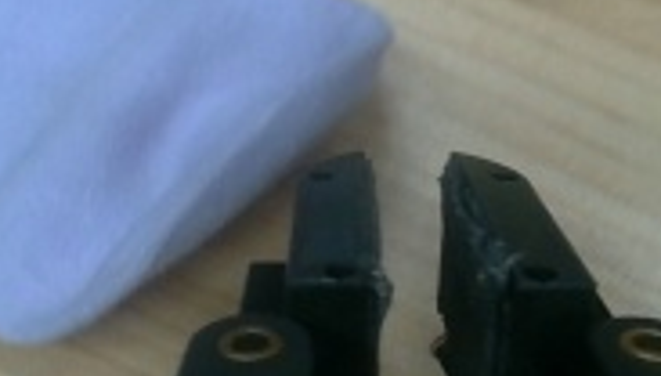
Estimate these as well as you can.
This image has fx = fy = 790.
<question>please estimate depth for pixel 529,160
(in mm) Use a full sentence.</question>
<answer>Relative to the camera, pixel 529,160 sits at a depth of 138 mm.</answer>
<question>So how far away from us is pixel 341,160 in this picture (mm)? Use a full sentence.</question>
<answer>The distance between the lens and pixel 341,160 is 102 mm.</answer>
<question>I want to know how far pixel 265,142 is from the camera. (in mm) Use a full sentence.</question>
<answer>Relative to the camera, pixel 265,142 sits at a depth of 136 mm.</answer>
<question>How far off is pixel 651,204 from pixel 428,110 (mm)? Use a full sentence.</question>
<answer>A string stretched from pixel 428,110 to pixel 651,204 would measure 42 mm.</answer>
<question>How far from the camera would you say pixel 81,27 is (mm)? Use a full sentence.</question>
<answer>From where the picture was taken, pixel 81,27 is about 152 mm away.</answer>
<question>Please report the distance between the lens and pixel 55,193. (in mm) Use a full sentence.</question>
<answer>By my estimate, pixel 55,193 is 138 mm from the camera.</answer>
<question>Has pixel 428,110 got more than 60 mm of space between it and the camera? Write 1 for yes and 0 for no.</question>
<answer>1</answer>
